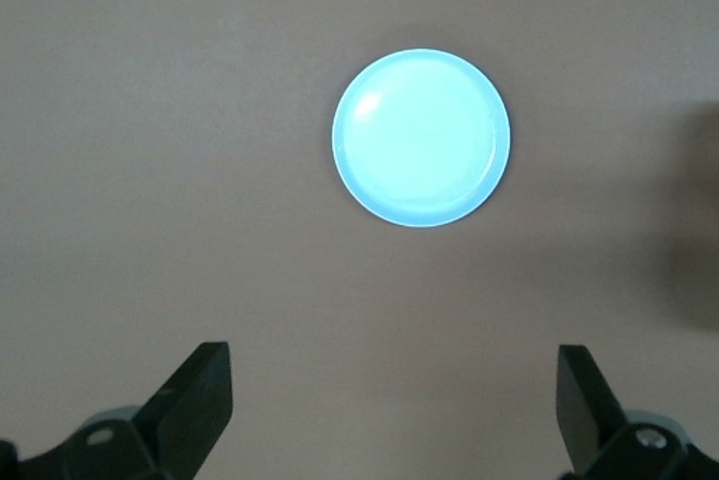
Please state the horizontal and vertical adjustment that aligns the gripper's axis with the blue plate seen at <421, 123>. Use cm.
0.2 right / 7.0 up
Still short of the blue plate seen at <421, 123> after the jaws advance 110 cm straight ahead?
no
